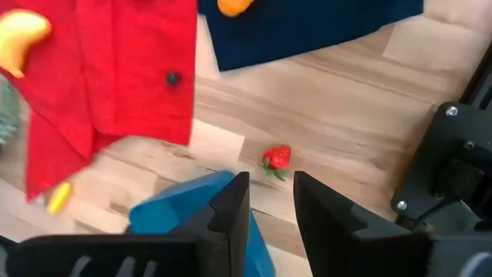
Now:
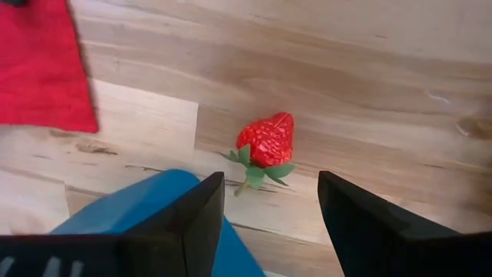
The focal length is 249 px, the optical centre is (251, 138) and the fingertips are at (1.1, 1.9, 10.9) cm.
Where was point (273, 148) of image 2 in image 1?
[280, 160]
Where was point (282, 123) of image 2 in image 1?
[285, 150]
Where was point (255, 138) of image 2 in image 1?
[272, 155]
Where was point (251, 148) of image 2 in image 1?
[270, 159]
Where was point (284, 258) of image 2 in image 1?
[277, 235]
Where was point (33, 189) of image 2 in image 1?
[136, 175]
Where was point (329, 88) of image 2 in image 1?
[308, 136]
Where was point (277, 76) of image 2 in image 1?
[285, 128]
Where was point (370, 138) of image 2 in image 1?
[326, 163]
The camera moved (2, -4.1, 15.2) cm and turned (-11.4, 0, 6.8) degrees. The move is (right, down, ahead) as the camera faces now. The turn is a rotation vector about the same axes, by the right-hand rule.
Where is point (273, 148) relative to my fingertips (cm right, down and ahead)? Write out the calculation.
Same point in image 1: (280, 160)
Lens distortion: small
Corrected for the turn = (280, 160) rotated by (11.4, 0, -6.8) degrees = (280, 107)
Parallax in y = 107 - 148 = -41 px
Pixels from centre = 107 - 138 = -31 px
Depth = (focal length * move down - pixels from centre * move ahead) / parallax = (249 * (-4.1) - (-31) * 15.2) / (-41) = (-1020.9 - (-471.2)) / (-41) = -549.7 / (-41) = 13.4 cm
Right of the camera = (x - centre x) * depth / focal length = (273 - 251) * 13.4 / 249 = 1.2 cm
Down from the camera = (y - centre y) * depth / focal length = (148 - 138) * 13.4 / 249 = 0.5 cm
From the fingertips = (right, down, depth) - fingertips = (1.2, 0.5, 13.4) - (1.1, 1.9, 10.9) = (0.1, -1.4, 2.5) cm
Would the fingertips close on that exact spot? no
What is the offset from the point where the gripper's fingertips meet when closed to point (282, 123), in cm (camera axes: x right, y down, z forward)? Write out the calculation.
Same point in image 1: (285, 150)
Lens distortion: small
Corrected for the turn = (285, 150) rotated by (11.4, 0, -6.8) degrees = (284, 96)
Parallax in y = 96 - 123 = -27 px
Pixels from centre = 96 - 138 = -42 px
Depth = (focal length * move down - pixels from centre * move ahead) / parallax = (249 * (-4.1) - (-42) * 15.2) / (-27) = (-1020.9 - (-638.4)) / (-27) = -382.5 / (-27) = 14.2 cm
Right of the camera = (x - centre x) * depth / focal length = (282 - 251) * 14.2 / 249 = 1.8 cm
Down from the camera = (y - centre y) * depth / focal length = (123 - 138) * 14.2 / 249 = -0.9 cm
From the fingertips = (right, down, depth) - fingertips = (1.8, -0.9, 14.2) - (1.1, 1.9, 10.9) = (0.7, -2.8, 3.3) cm
Would the fingertips close on that exact spot? no
